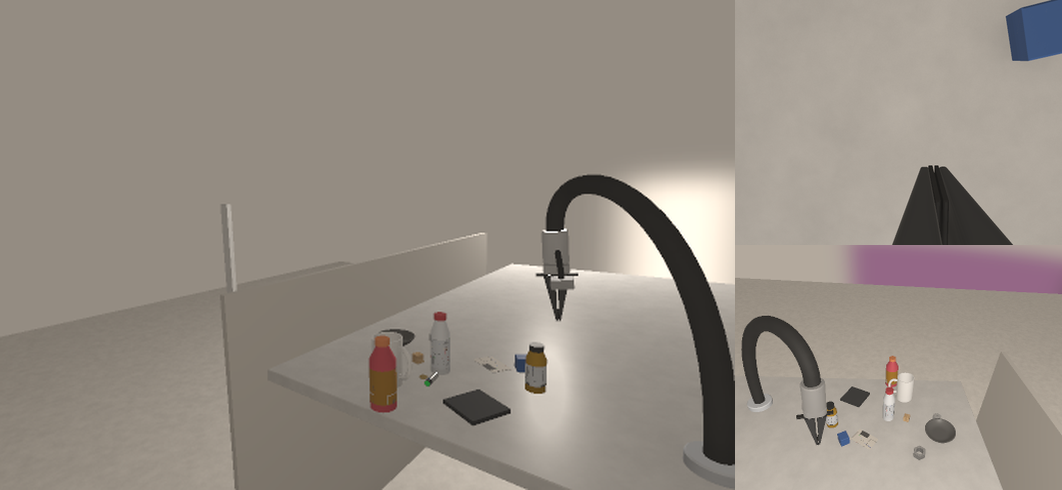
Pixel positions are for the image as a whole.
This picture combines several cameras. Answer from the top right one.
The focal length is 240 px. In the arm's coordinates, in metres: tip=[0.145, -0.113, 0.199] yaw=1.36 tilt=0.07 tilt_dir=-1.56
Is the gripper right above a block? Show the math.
Block: at (1042, 29)
Spot straight below the gripper: (928, 120)
Error right in the picture ≈ 0.073 m
Error up in the picture ≈ 0.071 m
Picture right, in the arm's axes = (cos(yaw), sin(yaw)) = (cos(1.36), sin(1.36)) = (0.209, 0.978)
Picture up, in the arm's axes = (-sin(yaw), cos(yaw)) = (-0.978, 0.209)
Move = error right × picture right + error up × picture up = 0.073 × (0.209, 0.978) + 0.071 × (-0.978, 0.209) = (-0.054, 0.086) m
Goal = tip + move = (0.145, -0.113) + (-0.054, 0.086) = (0.091, -0.027) m
Length of the move = √((-0.054)² + 0.086²) = 0.102 m
Lined up (within 0.02 m)? 0.102 ≥ 0.02, so no
